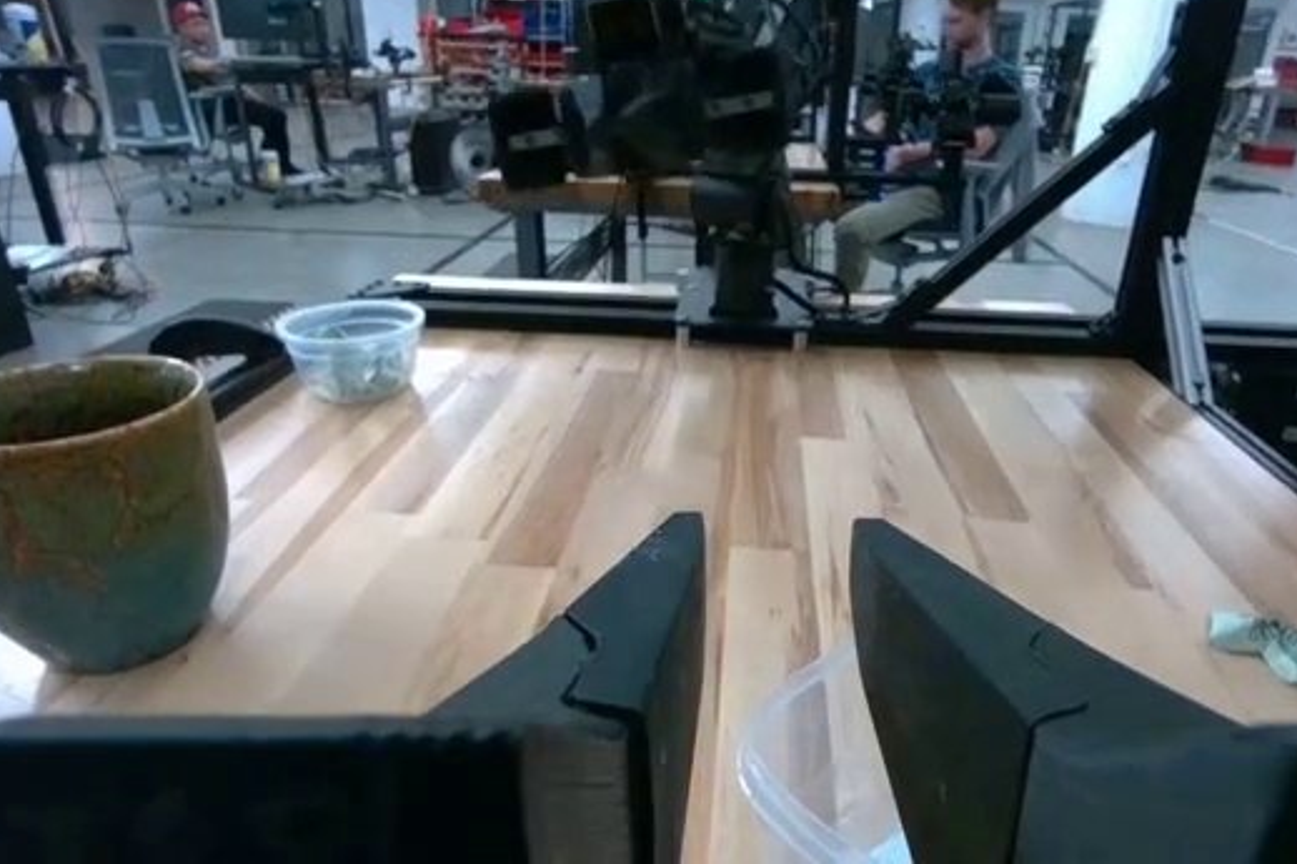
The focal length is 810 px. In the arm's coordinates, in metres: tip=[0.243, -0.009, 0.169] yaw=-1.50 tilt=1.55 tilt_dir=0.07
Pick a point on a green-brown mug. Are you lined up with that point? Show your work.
Green-brown mug: pixel (66, 467)
Where the gripper would land if it went straight down: below the picture
Offset right in the picture: about -0.238 m
Offset up in the picture: about 0.163 m
Picture right, in the arm's axes = (cos(yaw), sin(yaw)) = (cos(-1.50), sin(-1.50)) = (0.071, -0.997)
Picture up, in the arm's axes = (-sin(yaw), cos(yaw)) = (0.997, 0.071)
Move = offset right * picture right + offset up * picture up = -0.238 * (0.071, -0.997) + 0.163 * (0.997, 0.071) = (0.146, 0.249) m
New position = tip + move = (0.243, -0.009) + (0.146, 0.249) = (0.389, 0.240) m
Distance to move = sqrt(0.146^2 + 0.249^2) = 0.289 m
Lined up (within 0.02 m)? 0.289 >= 0.02, so no
